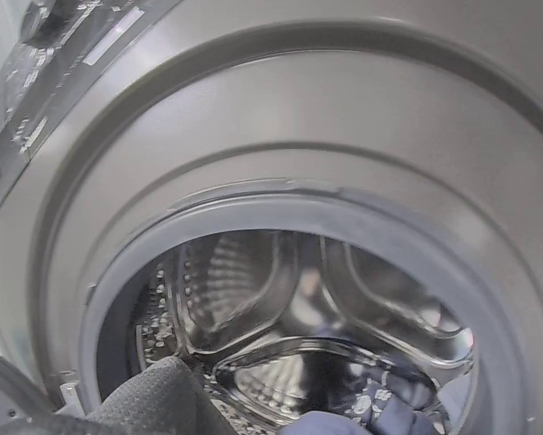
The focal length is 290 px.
the spot at pixel (420, 233)/the spot at pixel (192, 182) farther from lens	The spot at pixel (192, 182).
further back: the spot at pixel (338, 140) or the spot at pixel (157, 196)	The spot at pixel (157, 196).
the spot at pixel (248, 115) depth (from camera)	14 centimetres.
estimated depth of the spot at pixel (275, 281)	43 centimetres.
the spot at pixel (182, 107) range from camera	15 centimetres.
